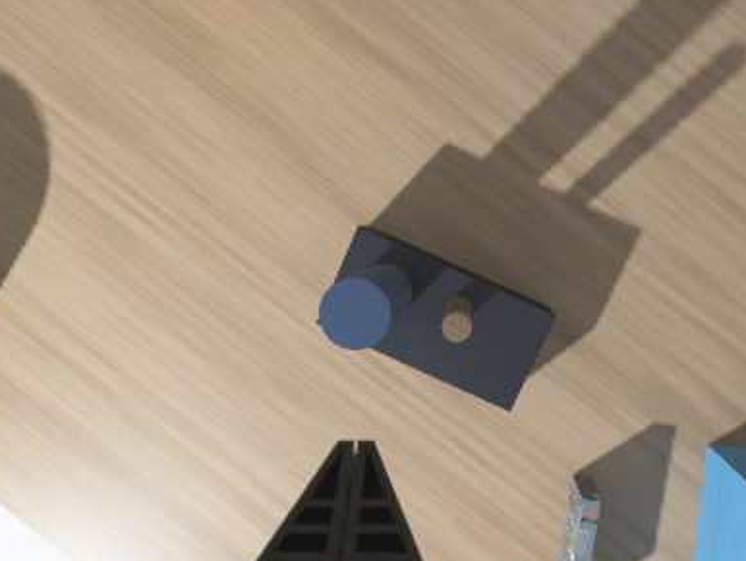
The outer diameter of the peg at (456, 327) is 9 mm.
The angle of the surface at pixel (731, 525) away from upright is 0 deg.
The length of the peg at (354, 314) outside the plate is 70 mm.
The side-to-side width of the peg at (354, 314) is 19 mm.
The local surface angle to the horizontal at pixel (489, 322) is 0 deg.
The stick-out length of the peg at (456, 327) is 47 mm.
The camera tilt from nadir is 9 deg.
